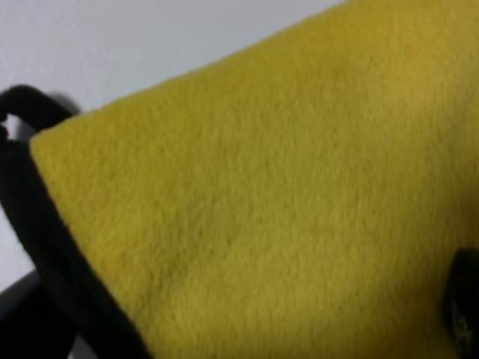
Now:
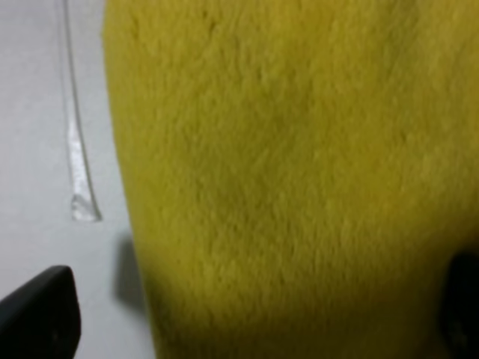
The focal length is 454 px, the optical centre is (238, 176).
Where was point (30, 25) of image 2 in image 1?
out of view
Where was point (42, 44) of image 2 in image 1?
out of view
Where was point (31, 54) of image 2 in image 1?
out of view
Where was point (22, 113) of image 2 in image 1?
out of view
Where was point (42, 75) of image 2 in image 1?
out of view
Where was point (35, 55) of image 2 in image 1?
out of view
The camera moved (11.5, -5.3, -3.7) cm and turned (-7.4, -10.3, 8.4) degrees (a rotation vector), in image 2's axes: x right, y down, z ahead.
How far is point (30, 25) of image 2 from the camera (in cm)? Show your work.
Match in image 1: out of view, so can't triangulate
Depth by eye ≈ 13.6 cm
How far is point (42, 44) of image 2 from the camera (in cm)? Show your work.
Match in image 1: out of view, so can't triangulate
Depth by eye ≈ 13.6 cm
